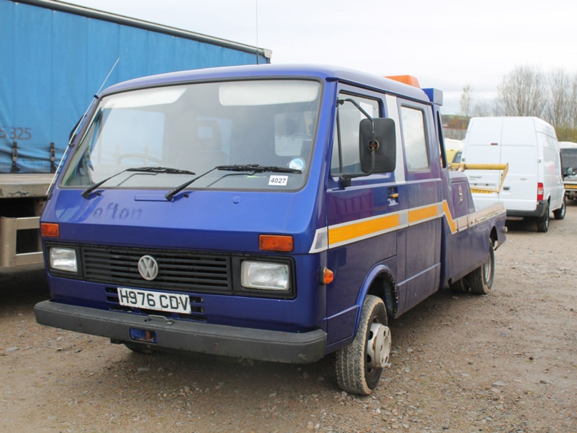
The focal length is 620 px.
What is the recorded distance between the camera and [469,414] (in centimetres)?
402

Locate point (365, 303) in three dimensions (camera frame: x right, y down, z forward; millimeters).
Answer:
(524, 589, 4189)

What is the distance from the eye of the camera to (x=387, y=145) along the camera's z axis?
390 centimetres

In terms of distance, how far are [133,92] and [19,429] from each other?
2347 mm

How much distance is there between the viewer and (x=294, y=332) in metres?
3.52

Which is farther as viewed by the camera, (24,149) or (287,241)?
(24,149)

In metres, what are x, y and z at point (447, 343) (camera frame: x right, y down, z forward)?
(1.45, 1.16, 5.61)

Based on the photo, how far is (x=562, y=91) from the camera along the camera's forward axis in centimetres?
5358

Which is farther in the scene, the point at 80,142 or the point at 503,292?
the point at 503,292

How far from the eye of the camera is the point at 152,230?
368 cm

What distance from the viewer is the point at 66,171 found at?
436 cm

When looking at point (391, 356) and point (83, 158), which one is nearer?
point (83, 158)

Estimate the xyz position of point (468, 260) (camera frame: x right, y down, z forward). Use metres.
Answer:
(1.91, 0.47, 6.52)

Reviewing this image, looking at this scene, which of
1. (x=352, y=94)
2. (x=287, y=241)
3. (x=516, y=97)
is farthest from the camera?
(x=516, y=97)

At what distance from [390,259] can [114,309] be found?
1.95 metres

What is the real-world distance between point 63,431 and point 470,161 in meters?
12.4

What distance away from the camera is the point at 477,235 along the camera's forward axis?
6.85 meters

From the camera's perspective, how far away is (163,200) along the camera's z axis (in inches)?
149

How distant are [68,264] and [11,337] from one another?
1.93 meters

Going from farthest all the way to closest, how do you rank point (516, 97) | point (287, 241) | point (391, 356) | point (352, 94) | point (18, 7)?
point (516, 97), point (18, 7), point (391, 356), point (352, 94), point (287, 241)

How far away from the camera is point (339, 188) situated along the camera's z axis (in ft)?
12.4

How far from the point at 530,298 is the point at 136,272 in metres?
5.35

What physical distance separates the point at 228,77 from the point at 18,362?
9.26 ft
